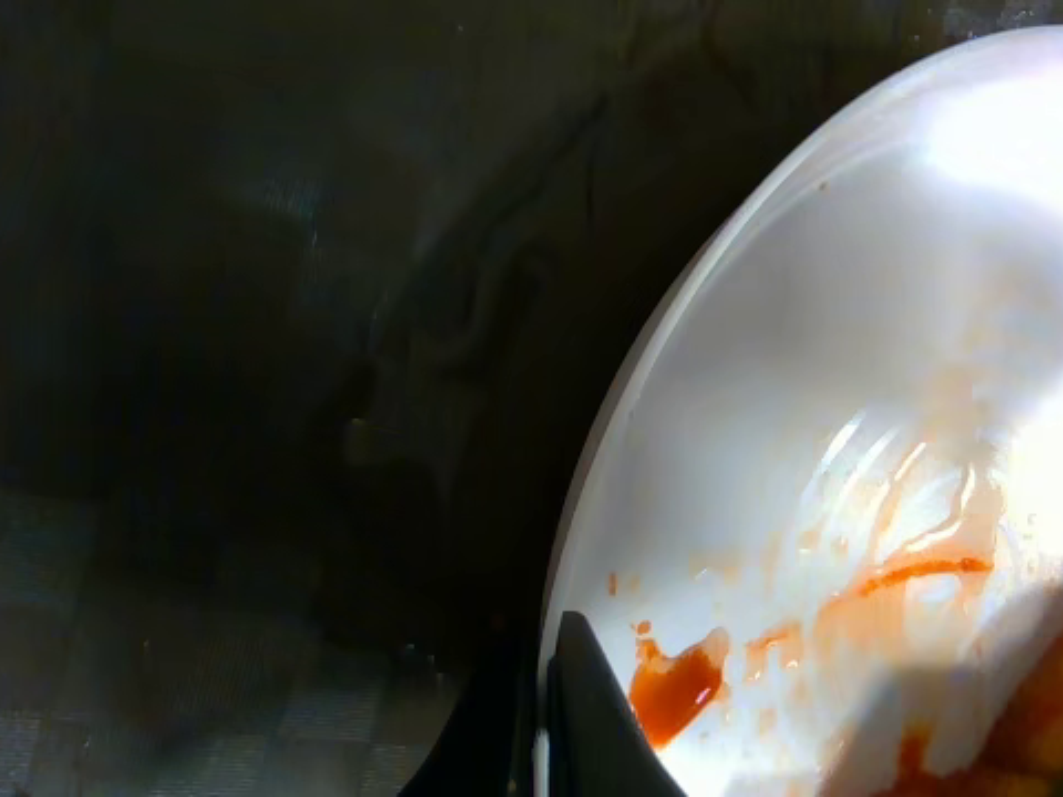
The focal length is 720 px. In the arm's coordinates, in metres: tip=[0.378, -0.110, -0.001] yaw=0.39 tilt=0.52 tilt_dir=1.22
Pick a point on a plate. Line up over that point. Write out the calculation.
Plate: pixel (880, 377)
Going straight down, the gripper lands at: (523, 633)
Gap right in the image: about 0.058 m
Gap up in the image: about 0.037 m
Image right, in the arm's axes = (cos(yaw), sin(yaw)) = (cos(0.39), sin(0.39)) = (0.925, 0.380)
Image up, in the arm's axes = (-sin(yaw), cos(yaw)) = (-0.380, 0.925)
Move = gap right * image right + gap up * image up = 0.058 * (0.925, 0.380) + 0.037 * (-0.380, 0.925) = (0.040, 0.056) m
New position = tip + move = (0.378, -0.110) + (0.040, 0.056) = (0.418, -0.054) m
Distance to move = sqrt(0.040^2 + 0.056^2) = 0.069 m
Lined up already (within 0.02 m)? 0.069 >= 0.02, so no
